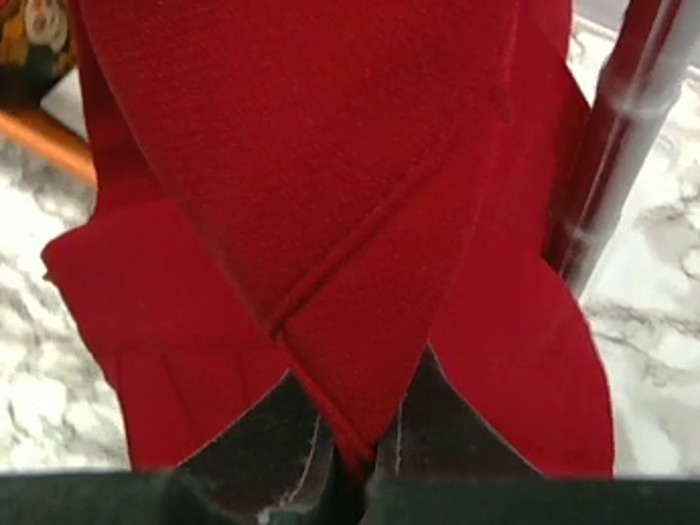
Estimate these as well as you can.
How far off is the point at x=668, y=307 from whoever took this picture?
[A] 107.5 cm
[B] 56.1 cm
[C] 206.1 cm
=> [B] 56.1 cm
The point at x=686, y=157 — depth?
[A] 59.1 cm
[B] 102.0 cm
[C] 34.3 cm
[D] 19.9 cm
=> [A] 59.1 cm
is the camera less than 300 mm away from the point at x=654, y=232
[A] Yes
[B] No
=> [B] No
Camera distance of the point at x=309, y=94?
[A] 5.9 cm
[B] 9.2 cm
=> [B] 9.2 cm
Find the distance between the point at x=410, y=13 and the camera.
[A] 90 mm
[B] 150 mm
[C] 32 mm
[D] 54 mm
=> [A] 90 mm
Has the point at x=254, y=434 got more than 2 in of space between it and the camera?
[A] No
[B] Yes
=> [B] Yes
